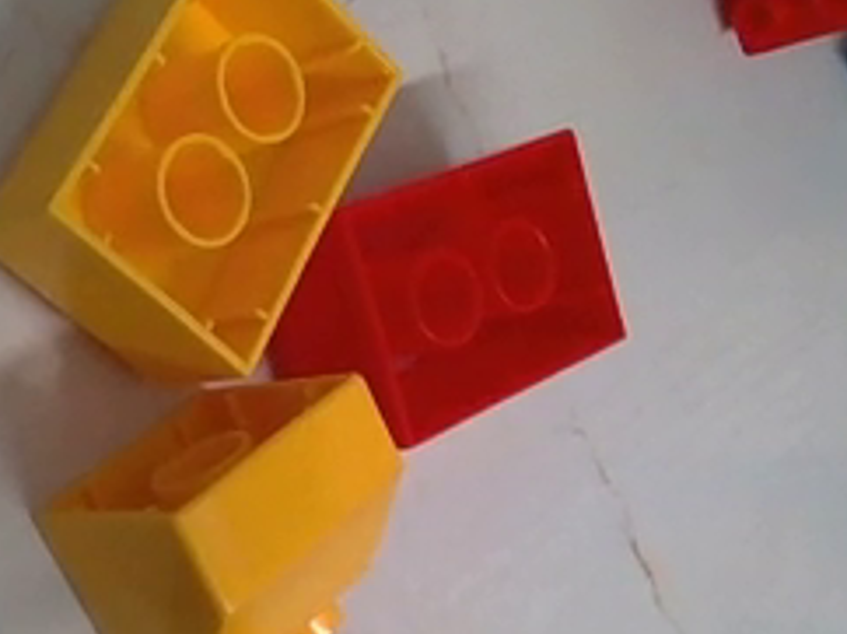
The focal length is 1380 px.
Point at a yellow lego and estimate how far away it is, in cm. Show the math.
Position in the image: (162, 208)
Opposite edges: (78, 67), (324, 220)
Size in pixels = √((324 − 78)² + (220 − 67)²) = 290 px
Physical size ≈ 3.5 cm
Distance from the camera = focal length × physical size ÷ size in pixels = 1380 × 3.5 ÷ 290 = 16.7 cm
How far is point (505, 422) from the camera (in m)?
0.220
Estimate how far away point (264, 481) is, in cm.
15.2
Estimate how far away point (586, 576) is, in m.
0.230
